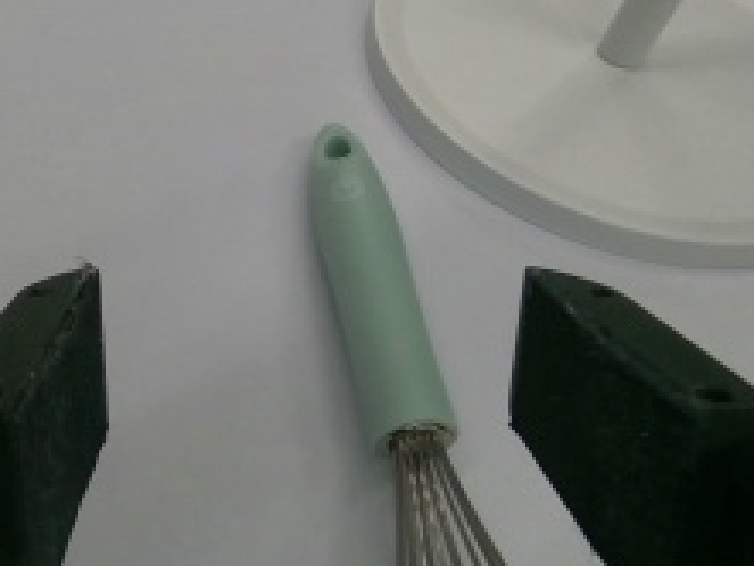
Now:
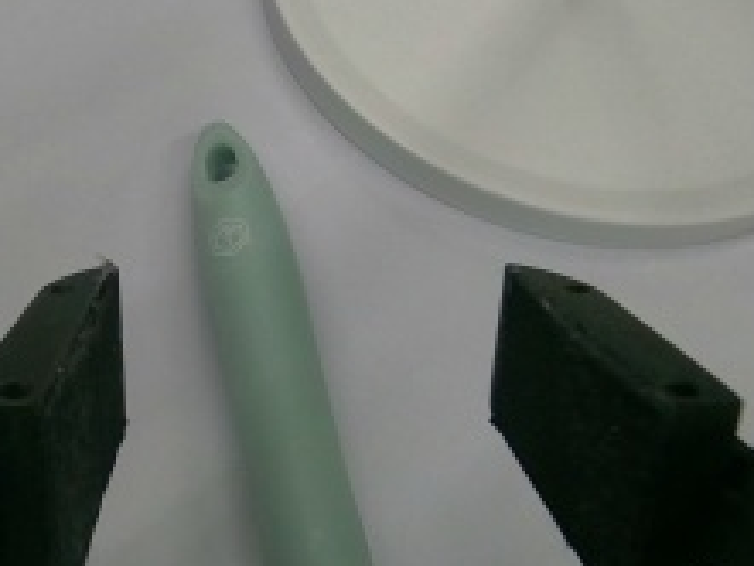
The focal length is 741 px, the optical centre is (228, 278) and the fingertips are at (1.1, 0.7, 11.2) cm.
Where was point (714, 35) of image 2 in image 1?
[730, 124]
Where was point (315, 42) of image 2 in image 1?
[415, 87]
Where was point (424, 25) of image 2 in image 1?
[499, 86]
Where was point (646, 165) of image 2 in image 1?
[678, 201]
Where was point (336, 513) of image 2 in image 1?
[427, 377]
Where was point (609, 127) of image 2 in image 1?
[647, 173]
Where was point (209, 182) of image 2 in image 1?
[328, 159]
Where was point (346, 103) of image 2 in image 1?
[438, 129]
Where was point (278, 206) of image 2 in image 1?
[384, 186]
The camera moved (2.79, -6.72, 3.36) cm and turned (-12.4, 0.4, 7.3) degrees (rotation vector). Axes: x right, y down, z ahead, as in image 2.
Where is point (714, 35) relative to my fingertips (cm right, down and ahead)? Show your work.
Same point in image 1: (730, 124)
Lens distortion: small
Corrected for the turn = (730, 124) rotated by (12.4, -0.4, -7.3) degrees = (728, -122)
Parallax in y = -122 - 35 = -157 px
Pixels from centre = -122 - 278 = -400 px
Depth = (focal length * move down - pixels from centre * move ahead) / parallax = (741 * (-6.72) - (-400) * 3.36) / (-157) = (-4979.52 - (-1344)) / (-157) = -3635.52 / (-157) = 23.2 cm
Right of the camera: about 15.4 cm
Down from the camera: about -7.7 cm
From the fingertips = (right, down, depth) - fingertips = (15.4, -7.7, 23.2) - (1.1, 0.7, 11.2) = (14.3, -8.4, 12.0) cm
Between the fingers? no
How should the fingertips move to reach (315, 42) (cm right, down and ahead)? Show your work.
Same point in image 1: (415, 87)
Lens distortion: small
Corrected for the turn = (415, 87) rotated by (12.4, -0.4, -7.3) degrees = (387, -121)
Parallax in y = -121 - 42 = -163 px
Pixels from centre = -121 - 278 = -399 px
Depth = (focal length * move down - pixels from centre * move ahead) / parallax = (741 * (-6.72) - (-399) * 3.36) / (-163) = (-4979.52 - (-1340.64)) / (-163) = -3638.88 / (-163) = 22.3 cm
Right of the camera = (x - centre x) * depth / focal length = (315 - 228) * 22.3 / 741 = 2.6 cm
Down from the camera = (y - centre y) * depth / focal length = (42 - 278) * 22.3 / 741 = -7.1 cm
From the fingertips = (right, down, depth) - fingertips = (2.6, -7.1, 22.3) - (1.1, 0.7, 11.2) = (1.5, -7.8, 11.1) cm
Between the fingers? no
